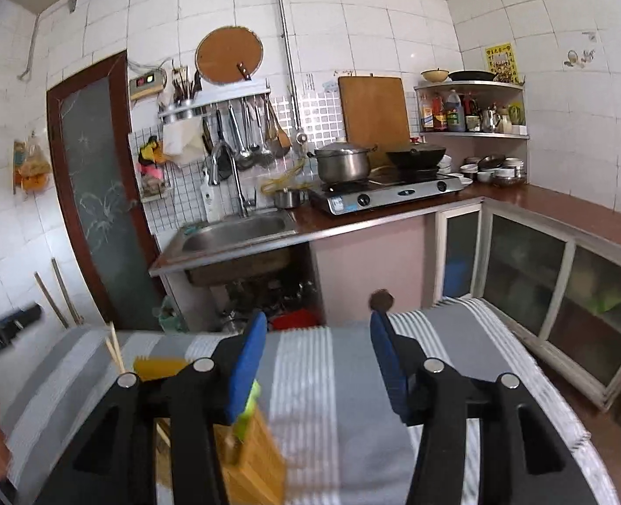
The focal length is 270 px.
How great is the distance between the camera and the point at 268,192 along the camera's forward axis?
4.534 ft

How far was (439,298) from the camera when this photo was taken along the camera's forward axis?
1274 millimetres

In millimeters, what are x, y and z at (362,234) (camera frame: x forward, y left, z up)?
(1075, -210, 74)

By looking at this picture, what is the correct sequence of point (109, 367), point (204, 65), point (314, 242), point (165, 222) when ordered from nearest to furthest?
point (109, 367) → point (314, 242) → point (204, 65) → point (165, 222)

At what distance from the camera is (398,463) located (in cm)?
22.2

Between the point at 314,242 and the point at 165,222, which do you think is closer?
the point at 314,242

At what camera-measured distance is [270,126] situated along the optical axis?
1.285 metres

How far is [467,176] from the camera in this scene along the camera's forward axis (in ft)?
4.926

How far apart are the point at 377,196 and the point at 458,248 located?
0.532 metres

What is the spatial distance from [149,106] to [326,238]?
1.189m

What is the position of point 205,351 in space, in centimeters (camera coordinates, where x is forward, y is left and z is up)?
(44.4, 19.1, -18.2)

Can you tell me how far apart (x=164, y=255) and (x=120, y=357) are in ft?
2.830

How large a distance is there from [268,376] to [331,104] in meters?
1.423

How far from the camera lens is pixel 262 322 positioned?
0.115m

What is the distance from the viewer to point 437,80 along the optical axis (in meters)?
1.272

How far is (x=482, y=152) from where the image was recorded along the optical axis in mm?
1596

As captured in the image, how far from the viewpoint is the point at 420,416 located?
62mm

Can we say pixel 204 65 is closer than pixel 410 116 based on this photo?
Yes

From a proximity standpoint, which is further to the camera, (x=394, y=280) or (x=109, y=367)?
(x=394, y=280)

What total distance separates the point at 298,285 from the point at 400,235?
1.941 feet

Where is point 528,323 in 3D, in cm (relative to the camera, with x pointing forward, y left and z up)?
(98.8, -109.0, -36.6)

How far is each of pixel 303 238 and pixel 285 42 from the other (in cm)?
112.8

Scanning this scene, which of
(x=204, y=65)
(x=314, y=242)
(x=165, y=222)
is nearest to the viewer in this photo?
(x=314, y=242)
